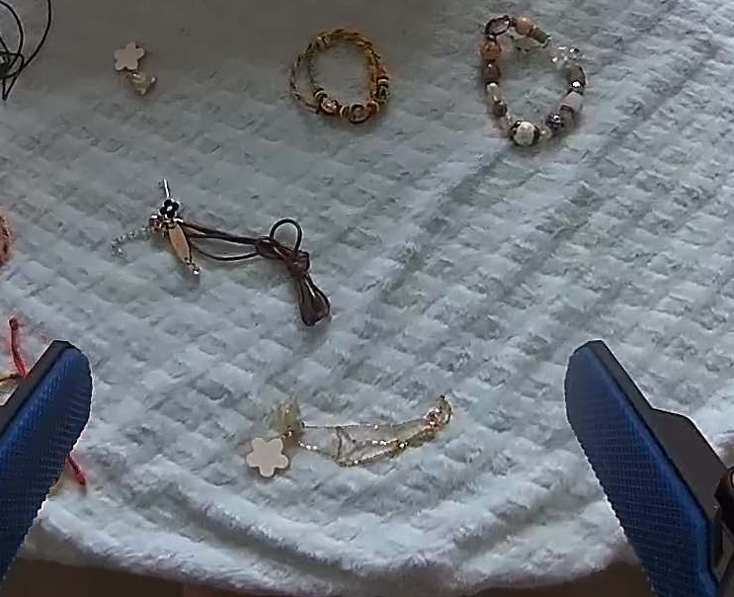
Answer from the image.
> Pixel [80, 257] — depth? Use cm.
30.2 centimetres.
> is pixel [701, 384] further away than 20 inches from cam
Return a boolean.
False
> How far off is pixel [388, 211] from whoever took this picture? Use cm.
29.3 centimetres.
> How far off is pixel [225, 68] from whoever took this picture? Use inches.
12.3 inches.
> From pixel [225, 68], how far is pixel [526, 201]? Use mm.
177 millimetres.
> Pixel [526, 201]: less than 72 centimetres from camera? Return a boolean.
True
